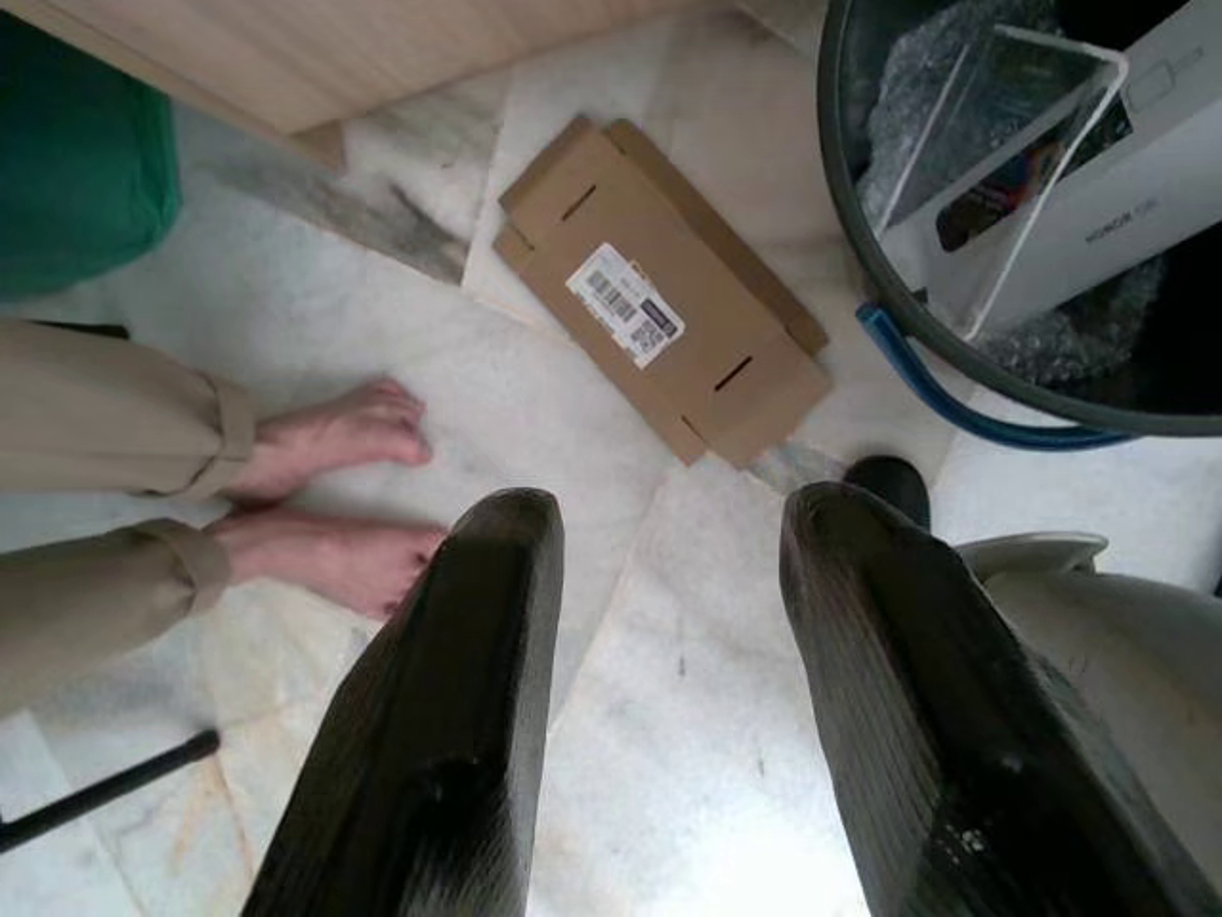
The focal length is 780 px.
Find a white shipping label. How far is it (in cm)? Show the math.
Position in the image: (608, 285)
Edge pixels: (587, 260), (664, 348)
Apparent size = sqrt((664 - 587)**2 + (348 - 260)**2) = 117 px
Physical size ~ 9.6 cm
Depth = focal length * physical size / apparent size = 780 * 9.6 / 117 = 64.0 cm
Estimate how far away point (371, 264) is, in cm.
69.6
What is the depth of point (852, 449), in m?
0.60
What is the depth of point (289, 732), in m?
0.75
